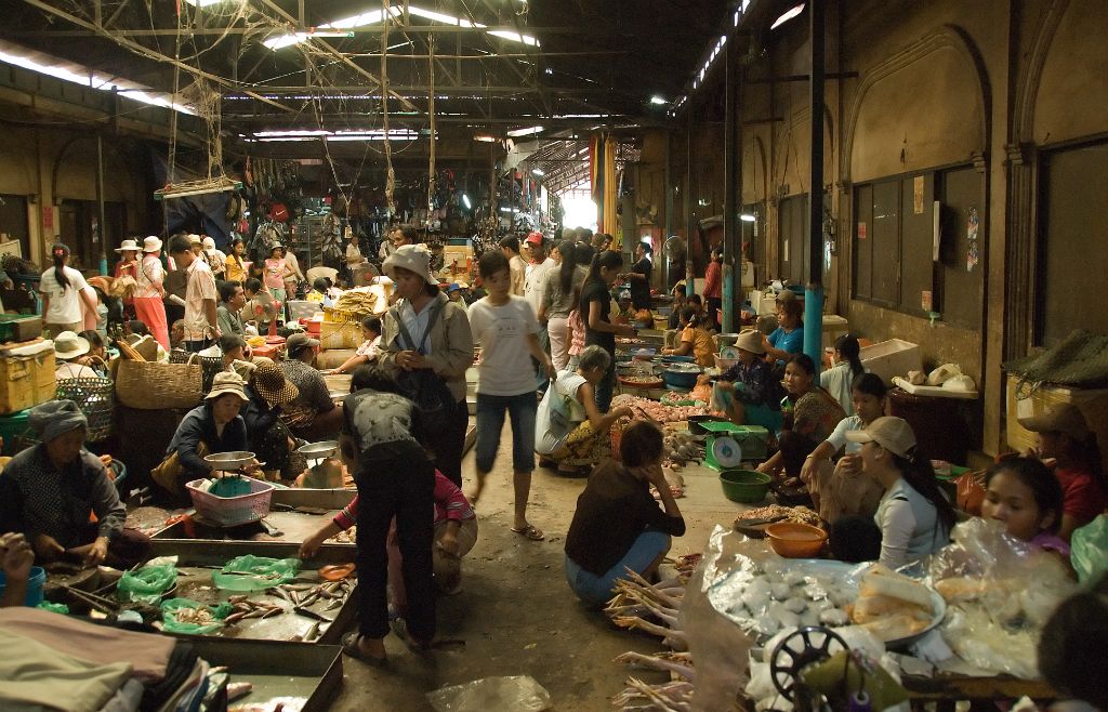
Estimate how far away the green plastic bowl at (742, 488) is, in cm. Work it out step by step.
Edge pixels: (719, 477), (771, 488)
Physical span ≈ 40.1 cm
Span in pixels = √((771 − 719)² + (488 − 477)²) = 53 px
Focal length ≈ 900 px
Distance from the camera = focal length × physical span ÷ span in pixels = 900 × 40.1 ÷ 53 = 680.9 cm
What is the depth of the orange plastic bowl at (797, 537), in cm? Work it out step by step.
Edge pixels: (767, 538), (828, 538)
Physical span ≈ 34.4 cm
Span in pixels = 828 − 767 = 61 px
Distance from the camera = focal length × physical span ÷ span in pixels = 900 × 34.4 ÷ 61 = 507.5 cm
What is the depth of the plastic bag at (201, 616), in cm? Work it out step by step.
Edge pixels: (160, 606), (231, 612)
Physical span ≈ 37.4 cm
Span in pixels = √((231 − 160)² + (612 − 606)²) = 71 px
Distance from the camera = focal length × physical span ÷ span in pixels = 900 × 37.4 ÷ 71 = 474.1 cm
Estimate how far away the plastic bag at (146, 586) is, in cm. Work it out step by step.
Edge pixels: (116, 588), (176, 582)
Physical span ≈ 33.3 cm
Span in pixels = √((176 − 116)² + (588 − 582)²) = 60 px
Distance from the camera = focal length × physical span ÷ span in pixels = 900 × 33.3 ÷ 60 = 499.5 cm
